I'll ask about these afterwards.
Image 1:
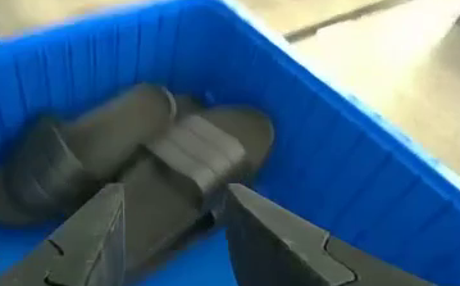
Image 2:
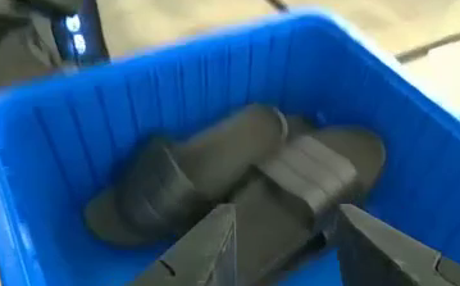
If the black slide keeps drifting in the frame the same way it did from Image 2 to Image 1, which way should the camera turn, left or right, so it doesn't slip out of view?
left

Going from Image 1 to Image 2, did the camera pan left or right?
left

